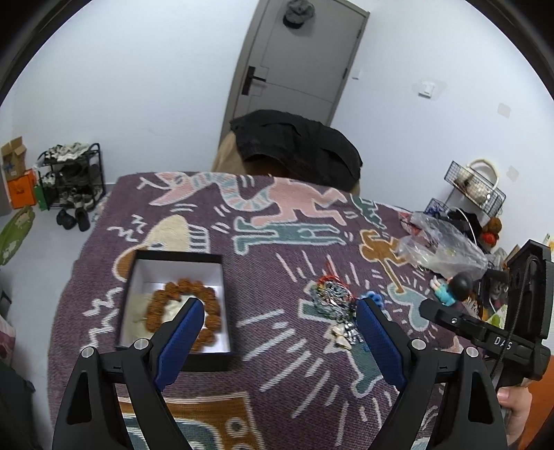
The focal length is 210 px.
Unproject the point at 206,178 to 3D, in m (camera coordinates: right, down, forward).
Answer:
(-0.155, -0.133, 0.424)

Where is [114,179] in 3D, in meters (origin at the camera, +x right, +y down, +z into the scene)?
(-1.384, -0.521, 1.350)

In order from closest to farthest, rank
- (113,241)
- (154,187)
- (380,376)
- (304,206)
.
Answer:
(380,376) < (113,241) < (154,187) < (304,206)

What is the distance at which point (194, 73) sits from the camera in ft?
3.463

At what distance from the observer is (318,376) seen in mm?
204

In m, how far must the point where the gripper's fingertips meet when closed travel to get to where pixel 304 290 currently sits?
0.177

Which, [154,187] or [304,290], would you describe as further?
[154,187]

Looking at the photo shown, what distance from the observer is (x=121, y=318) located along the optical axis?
0.143 meters

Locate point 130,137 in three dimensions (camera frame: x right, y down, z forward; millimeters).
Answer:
(-1135, -785, 1191)

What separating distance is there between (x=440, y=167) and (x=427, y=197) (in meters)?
0.175

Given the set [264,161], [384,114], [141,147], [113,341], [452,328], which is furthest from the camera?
[141,147]

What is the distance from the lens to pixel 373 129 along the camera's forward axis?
1179mm

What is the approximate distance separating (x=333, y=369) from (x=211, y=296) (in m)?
0.168

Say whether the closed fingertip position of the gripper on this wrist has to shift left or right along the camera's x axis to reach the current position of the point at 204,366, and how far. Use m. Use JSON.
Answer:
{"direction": "left", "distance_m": 0.069}

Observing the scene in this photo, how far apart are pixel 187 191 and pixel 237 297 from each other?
25.9 centimetres

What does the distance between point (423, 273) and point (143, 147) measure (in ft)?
6.001

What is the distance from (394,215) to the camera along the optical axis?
59.8cm

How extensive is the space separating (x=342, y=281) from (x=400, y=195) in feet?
3.178

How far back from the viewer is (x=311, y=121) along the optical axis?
0.695 metres

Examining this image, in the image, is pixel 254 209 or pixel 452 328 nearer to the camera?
pixel 452 328

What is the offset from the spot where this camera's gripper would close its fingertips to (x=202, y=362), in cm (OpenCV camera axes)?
(-6.6, 7.1, 2.4)

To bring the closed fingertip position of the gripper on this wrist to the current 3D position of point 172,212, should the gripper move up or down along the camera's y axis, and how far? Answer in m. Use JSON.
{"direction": "up", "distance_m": 0.085}

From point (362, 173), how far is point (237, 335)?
138.0cm

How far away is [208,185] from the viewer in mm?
426

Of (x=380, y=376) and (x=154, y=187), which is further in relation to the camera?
(x=154, y=187)

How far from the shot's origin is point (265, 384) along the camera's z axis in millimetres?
185

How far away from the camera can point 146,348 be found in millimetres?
66
